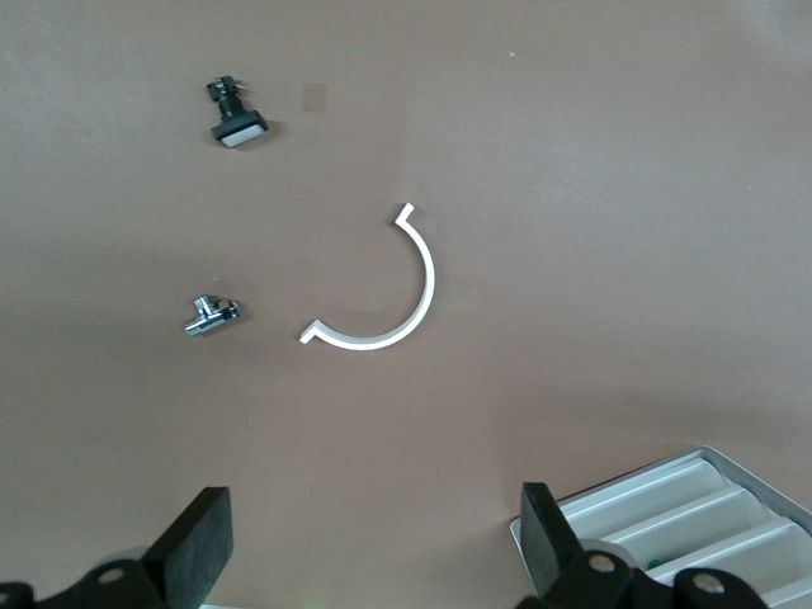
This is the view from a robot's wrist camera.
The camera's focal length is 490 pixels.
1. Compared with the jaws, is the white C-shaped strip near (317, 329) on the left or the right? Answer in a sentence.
Horizontally, the white C-shaped strip near (317, 329) is offset from the gripper to the left.
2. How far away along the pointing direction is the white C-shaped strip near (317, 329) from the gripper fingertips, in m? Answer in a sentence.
The approach depth from the fingertips to the white C-shaped strip near (317, 329) is about 0.397 m.
